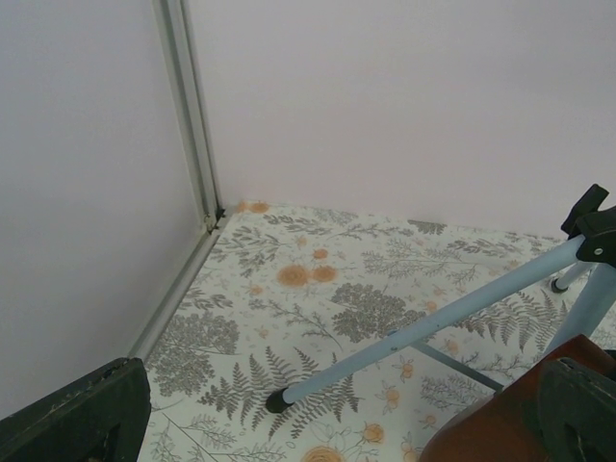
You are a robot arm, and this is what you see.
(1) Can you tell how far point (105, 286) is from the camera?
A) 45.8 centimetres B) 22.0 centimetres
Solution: A) 45.8 centimetres
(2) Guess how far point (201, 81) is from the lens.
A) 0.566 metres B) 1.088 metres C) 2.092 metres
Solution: A) 0.566 metres
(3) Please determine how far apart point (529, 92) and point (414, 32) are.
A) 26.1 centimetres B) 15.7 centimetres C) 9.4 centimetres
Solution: B) 15.7 centimetres
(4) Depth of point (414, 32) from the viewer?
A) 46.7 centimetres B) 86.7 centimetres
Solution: A) 46.7 centimetres
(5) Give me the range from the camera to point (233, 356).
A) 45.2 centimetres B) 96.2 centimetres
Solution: A) 45.2 centimetres
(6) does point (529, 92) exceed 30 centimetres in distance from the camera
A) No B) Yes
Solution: B) Yes
